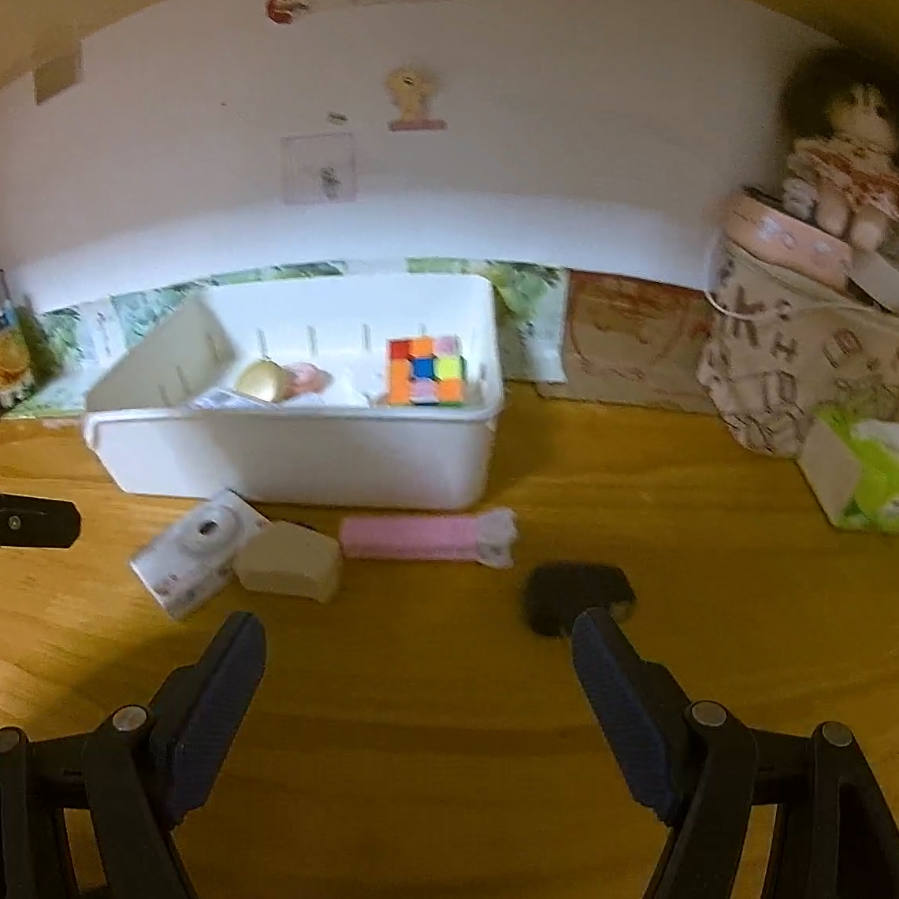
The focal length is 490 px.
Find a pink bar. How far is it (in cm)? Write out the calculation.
Pixel: (426, 537)
Opposite edges: (339, 538), (517, 538)
Size in pixels = 517 - 339 = 178 px
Physical size: about 10.3 cm
Distance from the camera = focal length * physical size / size in pixels = 490 * 10.3 / 178 = 28.4 cm
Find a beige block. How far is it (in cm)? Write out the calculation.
Pixel: (288, 561)
Opposite edges: (282, 596), (294, 523)
Size in pixels = sqrt((294 - 282)^2 + (596 - 523)^2) = 74 px
Physical size: about 4.4 cm
Distance from the camera = focal length * physical size / size in pixels = 490 * 4.4 / 74 = 29.1 cm
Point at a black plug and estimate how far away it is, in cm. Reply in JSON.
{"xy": [576, 588], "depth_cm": 24.6}
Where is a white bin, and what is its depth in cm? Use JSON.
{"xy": [296, 466], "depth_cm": 30.4}
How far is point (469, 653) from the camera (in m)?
0.248
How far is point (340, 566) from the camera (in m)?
0.279
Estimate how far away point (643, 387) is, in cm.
44.0
